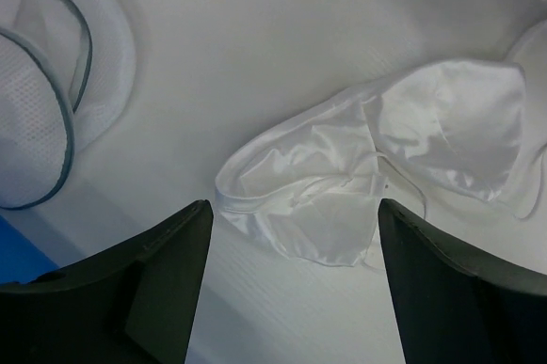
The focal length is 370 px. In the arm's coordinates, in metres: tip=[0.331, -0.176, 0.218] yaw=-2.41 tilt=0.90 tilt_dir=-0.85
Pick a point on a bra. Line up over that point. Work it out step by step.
Bra: pixel (399, 148)
Going straight down, the gripper lands at: (293, 189)
Offset right in the image ≈ 0.092 m
Offset up in the image ≈ 0.035 m
Image right, in the arm's axes = (cos(yaw), sin(yaw)) = (cos(-2.41), sin(-2.41)) = (-0.744, -0.668)
Image up, in the arm's axes = (-sin(yaw), cos(yaw)) = (0.668, -0.744)
Move = offset right × image right + offset up × image up = 0.092 × (-0.744, -0.668) + 0.035 × (0.668, -0.744) = (-0.045, -0.087) m
Goal = tip + move = (0.331, -0.176) + (-0.045, -0.087) = (0.286, -0.263) m
Length of the move = √((-0.045)² + (-0.087)²) = 0.098 m
Lined up to begin with (within 0.02 m)? 0.098 ≥ 0.02, so no
